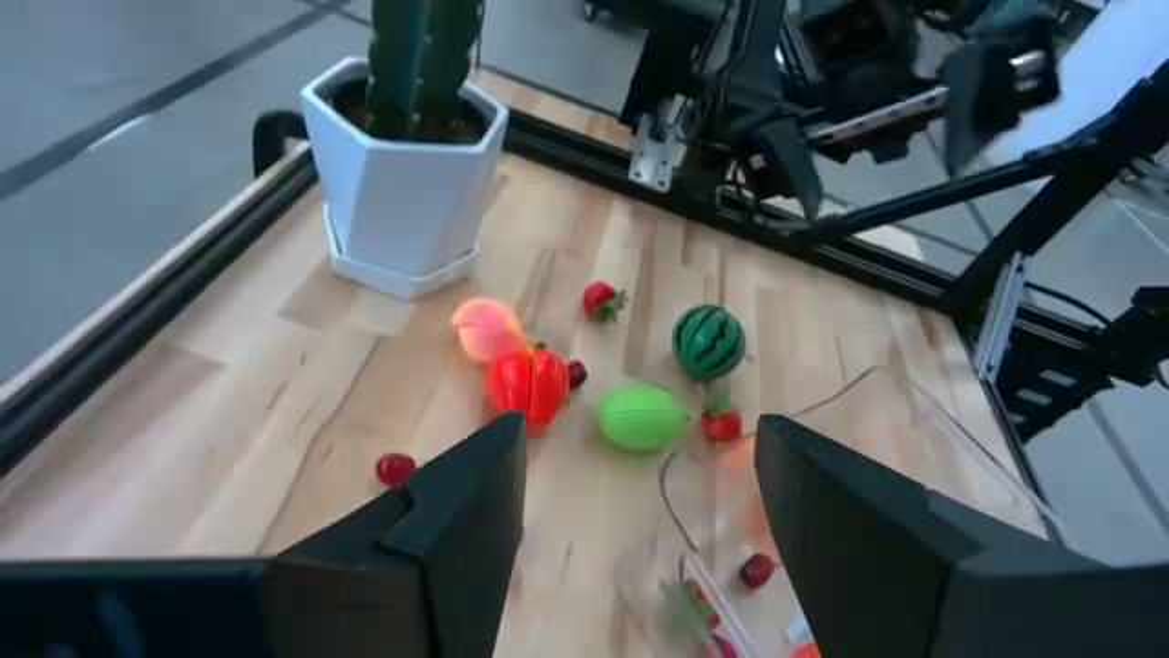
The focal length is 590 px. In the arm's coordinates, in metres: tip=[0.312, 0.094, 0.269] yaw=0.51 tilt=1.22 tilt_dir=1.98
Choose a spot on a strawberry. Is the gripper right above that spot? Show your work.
Strawberry: pixel (720, 413)
Going straight down, the gripper lands: below the image
Error right in the image: about 0.161 m
Error up in the image: about 0.248 m
Image right, in the arm's axes = (cos(yaw), sin(yaw)) = (cos(0.51), sin(0.51)) = (0.873, 0.488)
Image up, in the arm's axes = (-sin(yaw), cos(yaw)) = (-0.488, 0.873)
Move = error right * image right + error up * image up = 0.161 * (0.873, 0.488) + 0.248 * (-0.488, 0.873) = (0.020, 0.295) m
Goal = tip + move = (0.312, 0.094) + (0.020, 0.295) = (0.332, 0.389) m
Length of the move = sqrt(0.020^2 + 0.295^2) = 0.296 m
Lined up (within 0.02 m)? 0.296 >= 0.02, so no
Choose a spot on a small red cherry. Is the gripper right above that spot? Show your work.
Small red cherry: pixel (757, 569)
Going straight down, the gripper lands: below the image
Error right in the image: about 0.171 m
Error up in the image: about 0.125 m
Image right, in the arm's axes = (cos(yaw), sin(yaw)) = (cos(0.51), sin(0.51)) = (0.873, 0.488)
Image up, in the arm's axes = (-sin(yaw), cos(yaw)) = (-0.488, 0.873)
Move = error right * image right + error up * image up = 0.171 * (0.873, 0.488) + 0.125 * (-0.488, 0.873) = (0.088, 0.193) m
Goal = tip + move = (0.312, 0.094) + (0.088, 0.193) = (0.400, 0.287) m
Length of the move = sqrt(0.088^2 + 0.193^2) = 0.212 m
Lined up (within 0.02 m)? 0.212 >= 0.02, so no
